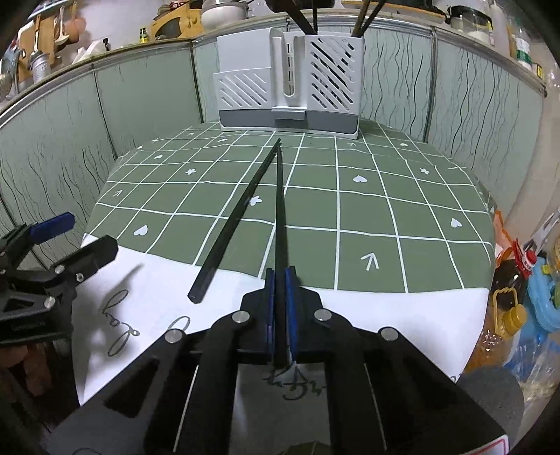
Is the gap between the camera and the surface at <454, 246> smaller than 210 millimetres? yes
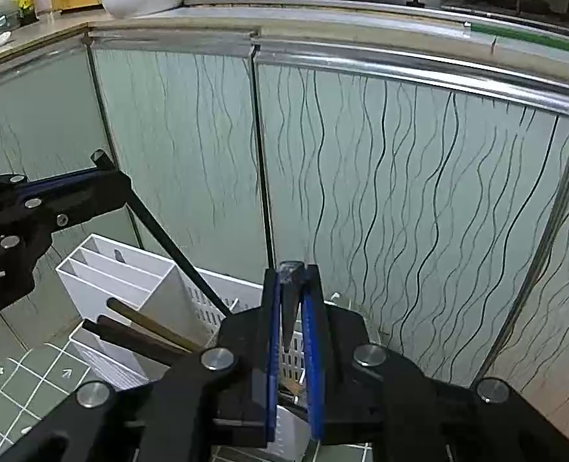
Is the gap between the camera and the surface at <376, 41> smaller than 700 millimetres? yes
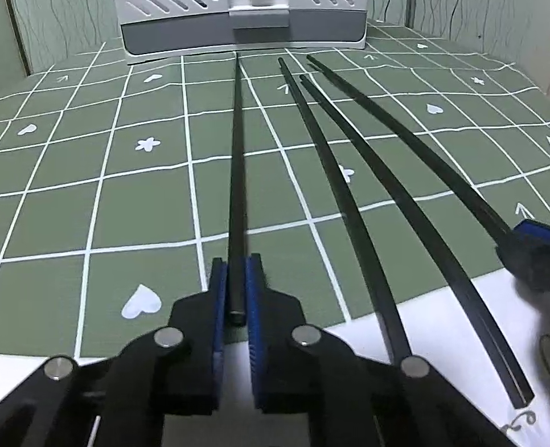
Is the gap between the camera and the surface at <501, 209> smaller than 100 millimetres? no
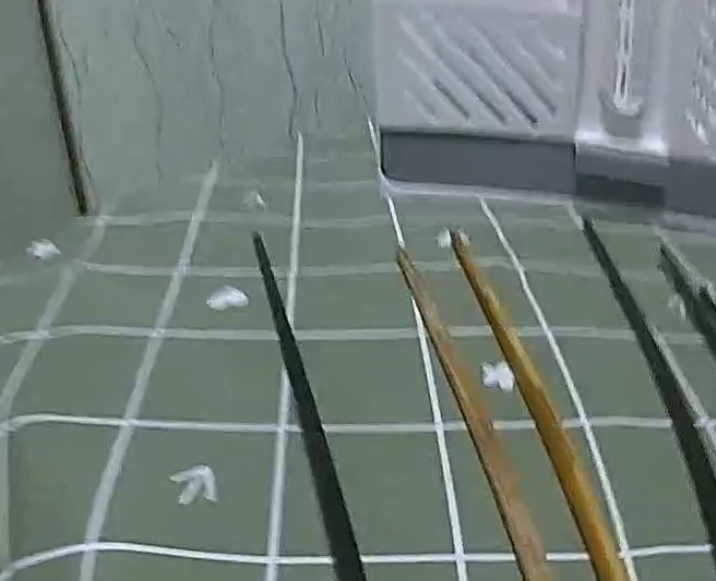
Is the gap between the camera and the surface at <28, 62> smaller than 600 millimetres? no
